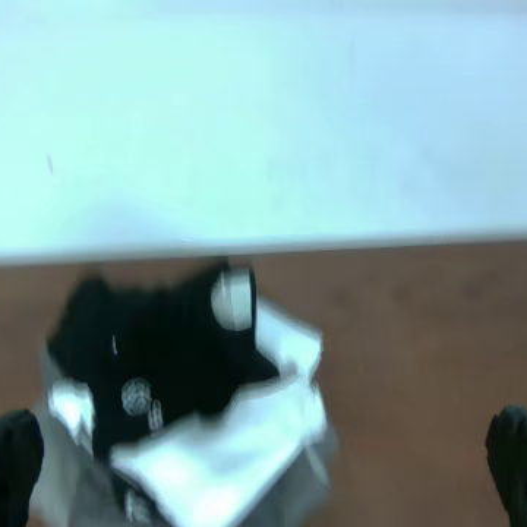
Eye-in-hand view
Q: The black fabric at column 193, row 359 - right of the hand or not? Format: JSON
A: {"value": false}
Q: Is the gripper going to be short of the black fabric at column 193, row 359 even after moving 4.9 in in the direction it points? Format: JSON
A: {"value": true}
